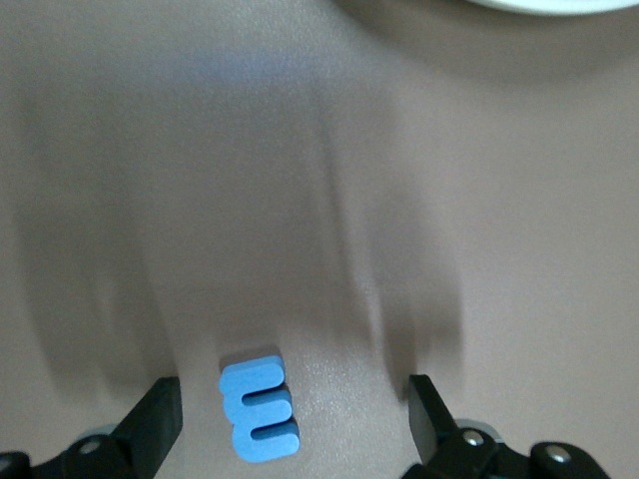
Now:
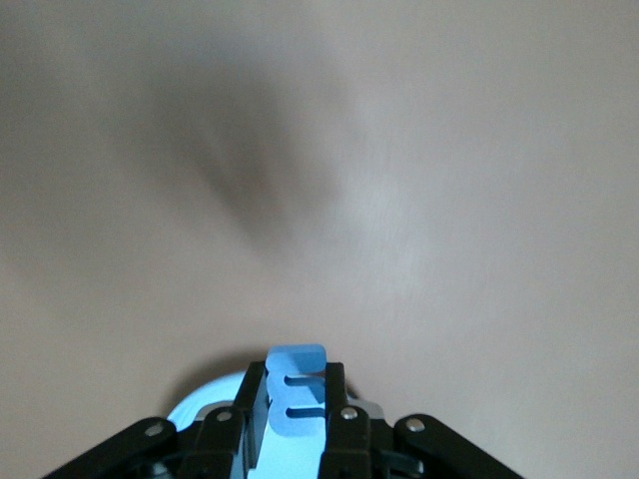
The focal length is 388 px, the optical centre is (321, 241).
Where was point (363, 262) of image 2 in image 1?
out of view
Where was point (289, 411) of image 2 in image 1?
moved
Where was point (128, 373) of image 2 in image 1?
out of view
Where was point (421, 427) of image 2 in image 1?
on the gripper
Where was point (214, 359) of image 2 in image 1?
out of view
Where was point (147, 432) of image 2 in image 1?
on the gripper
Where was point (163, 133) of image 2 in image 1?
out of view
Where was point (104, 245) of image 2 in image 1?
out of view
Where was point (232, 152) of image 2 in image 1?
out of view
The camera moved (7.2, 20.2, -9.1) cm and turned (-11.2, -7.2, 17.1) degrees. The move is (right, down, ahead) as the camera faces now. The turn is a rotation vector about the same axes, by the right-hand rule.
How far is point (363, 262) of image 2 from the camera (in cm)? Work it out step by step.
Match in image 1: out of view, so can't triangulate
Estimated depth ≈ 30.2 cm
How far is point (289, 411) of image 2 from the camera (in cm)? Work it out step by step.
Match in image 1: it moved, so can't triangulate
Estimated depth ≈ 15.3 cm
